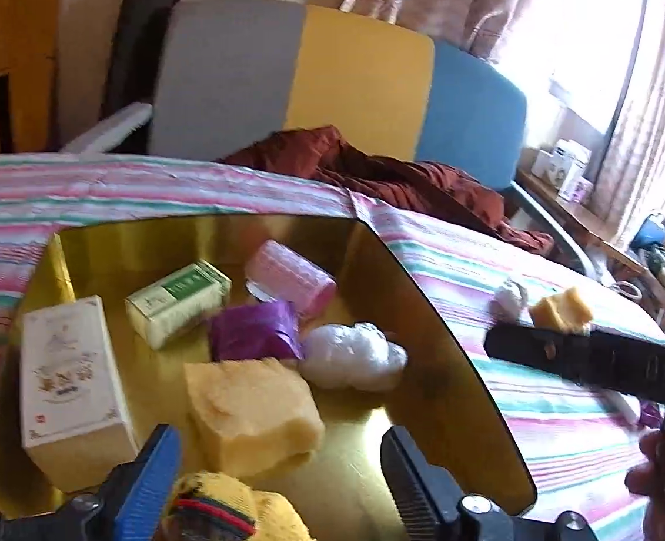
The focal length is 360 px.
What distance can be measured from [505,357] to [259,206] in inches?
13.44

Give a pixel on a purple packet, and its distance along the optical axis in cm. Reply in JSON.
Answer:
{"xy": [255, 331], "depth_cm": 22.0}

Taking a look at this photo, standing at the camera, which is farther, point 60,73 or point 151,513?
point 60,73

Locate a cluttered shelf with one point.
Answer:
(575,175)

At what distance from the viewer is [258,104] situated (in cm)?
90.3

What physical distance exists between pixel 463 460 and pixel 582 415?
20.3 cm

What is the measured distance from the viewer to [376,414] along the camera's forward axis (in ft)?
0.749

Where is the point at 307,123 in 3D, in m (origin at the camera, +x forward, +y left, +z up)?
(0.942, 0.056, 0.408)

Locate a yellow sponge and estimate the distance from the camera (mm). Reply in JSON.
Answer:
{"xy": [252, 416], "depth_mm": 162}

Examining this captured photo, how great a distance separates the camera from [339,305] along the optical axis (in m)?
0.311

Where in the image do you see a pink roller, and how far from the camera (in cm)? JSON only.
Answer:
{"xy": [293, 275], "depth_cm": 27.5}

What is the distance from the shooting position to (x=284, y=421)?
16.6 centimetres

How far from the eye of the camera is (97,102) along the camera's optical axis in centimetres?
102.7

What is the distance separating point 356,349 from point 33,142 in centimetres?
128.3

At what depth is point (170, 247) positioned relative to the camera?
28.3 cm

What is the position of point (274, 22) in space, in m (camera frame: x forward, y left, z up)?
(0.820, 0.123, 0.696)

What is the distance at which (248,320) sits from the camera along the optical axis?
0.226 metres

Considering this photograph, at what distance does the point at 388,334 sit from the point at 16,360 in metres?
0.267

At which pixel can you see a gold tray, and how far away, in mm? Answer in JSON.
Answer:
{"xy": [452, 345], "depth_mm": 231}

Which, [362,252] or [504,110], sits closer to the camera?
[362,252]

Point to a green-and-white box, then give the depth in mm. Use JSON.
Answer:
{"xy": [179, 298], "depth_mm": 228}

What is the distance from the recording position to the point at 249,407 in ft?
0.545

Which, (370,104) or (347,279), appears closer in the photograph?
(347,279)
